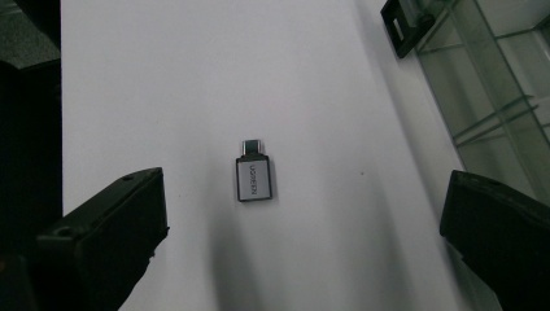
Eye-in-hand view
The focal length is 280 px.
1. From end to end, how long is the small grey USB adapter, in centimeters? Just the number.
2.6
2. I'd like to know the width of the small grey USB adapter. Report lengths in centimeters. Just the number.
1.4
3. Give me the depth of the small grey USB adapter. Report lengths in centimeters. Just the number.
11.9
